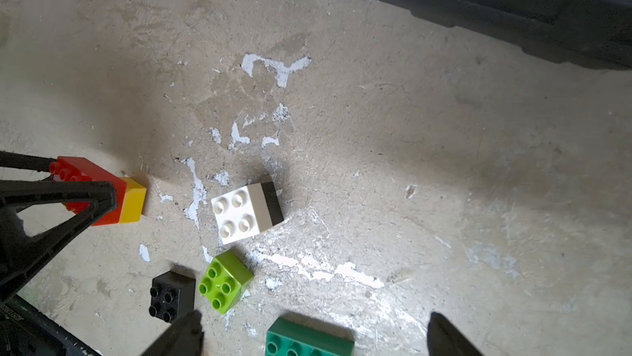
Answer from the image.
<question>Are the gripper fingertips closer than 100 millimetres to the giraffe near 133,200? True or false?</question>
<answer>false</answer>
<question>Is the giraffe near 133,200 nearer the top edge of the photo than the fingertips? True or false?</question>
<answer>true</answer>
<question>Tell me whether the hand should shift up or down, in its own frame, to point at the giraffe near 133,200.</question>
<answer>down</answer>
